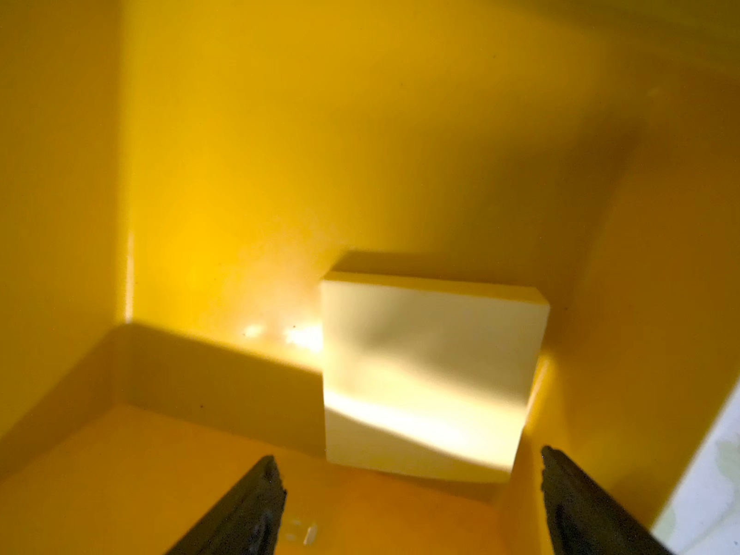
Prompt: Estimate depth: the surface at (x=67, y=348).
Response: about 0.126 meters

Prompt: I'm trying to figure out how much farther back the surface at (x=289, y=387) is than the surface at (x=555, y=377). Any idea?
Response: about 0.025 meters

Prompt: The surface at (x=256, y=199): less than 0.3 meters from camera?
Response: yes

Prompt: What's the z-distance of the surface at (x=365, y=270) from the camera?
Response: about 0.126 meters

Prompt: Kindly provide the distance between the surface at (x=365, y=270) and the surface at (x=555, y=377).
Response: about 0.086 meters

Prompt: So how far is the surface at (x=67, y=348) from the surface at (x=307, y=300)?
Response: about 0.086 meters

